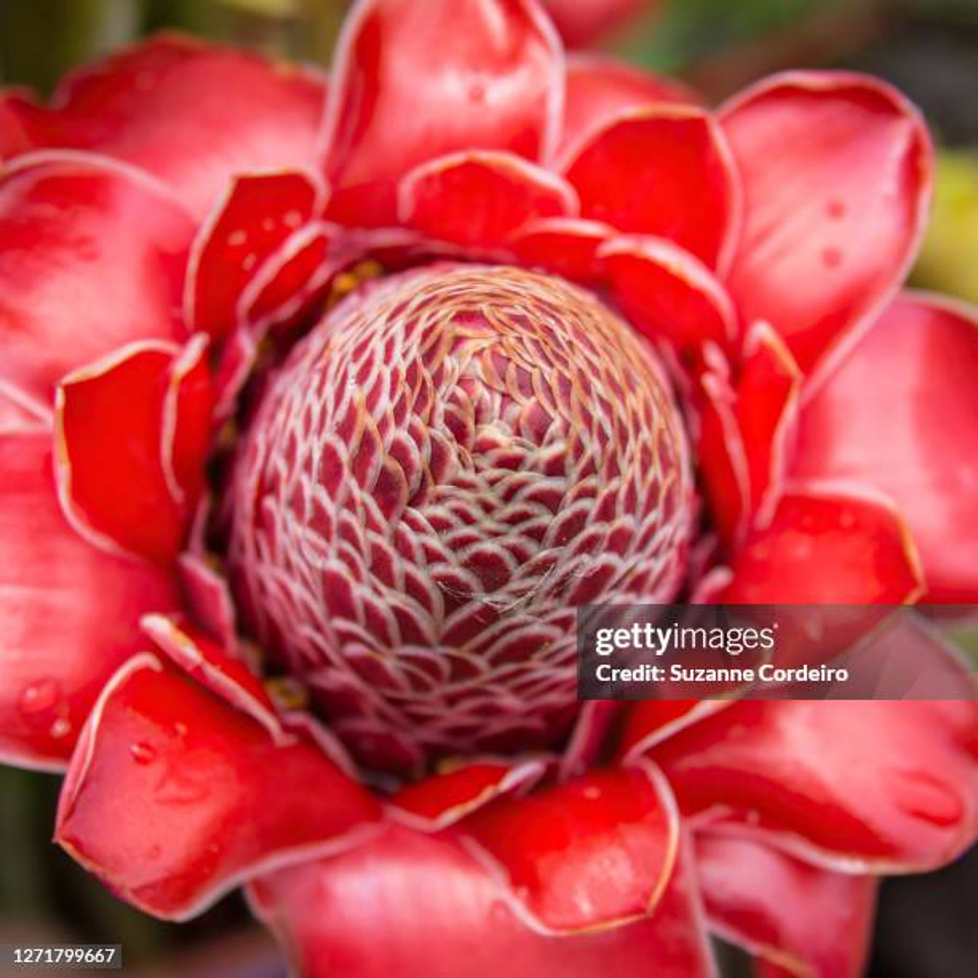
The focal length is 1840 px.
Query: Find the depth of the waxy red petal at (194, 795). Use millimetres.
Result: 220 millimetres
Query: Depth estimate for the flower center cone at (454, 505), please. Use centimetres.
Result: 21.6 centimetres
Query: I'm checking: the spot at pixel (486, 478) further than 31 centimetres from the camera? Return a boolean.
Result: false
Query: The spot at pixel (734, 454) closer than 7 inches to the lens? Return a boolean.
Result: false
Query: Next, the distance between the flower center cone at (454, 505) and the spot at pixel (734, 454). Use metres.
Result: 0.046 metres
